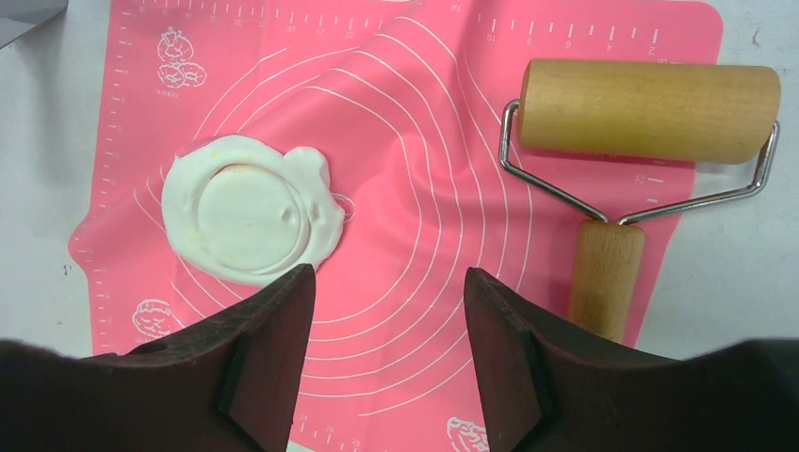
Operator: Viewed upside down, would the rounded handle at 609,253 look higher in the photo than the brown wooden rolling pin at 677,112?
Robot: Yes
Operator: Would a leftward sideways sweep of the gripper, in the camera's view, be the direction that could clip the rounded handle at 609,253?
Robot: No
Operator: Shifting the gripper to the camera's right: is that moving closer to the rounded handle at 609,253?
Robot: Yes
